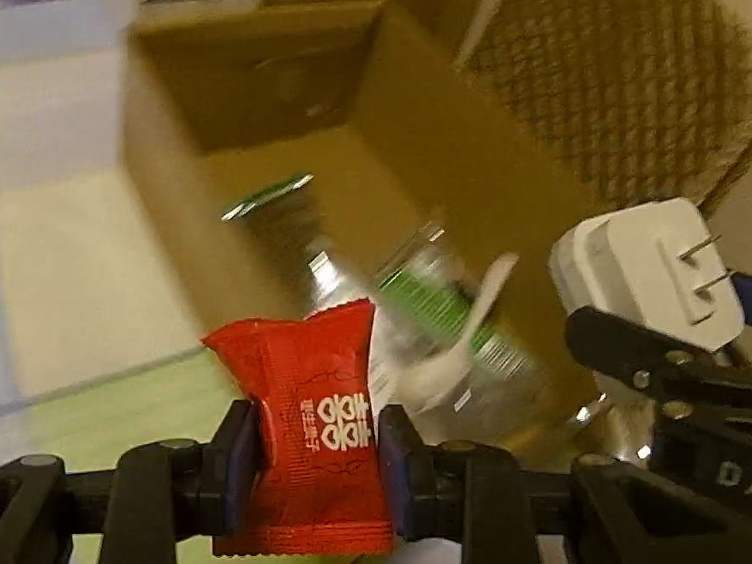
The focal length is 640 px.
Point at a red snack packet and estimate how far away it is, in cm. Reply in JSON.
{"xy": [316, 496], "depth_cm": 14.3}
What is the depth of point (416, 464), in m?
0.113
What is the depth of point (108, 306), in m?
0.398
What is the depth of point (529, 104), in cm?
84.5
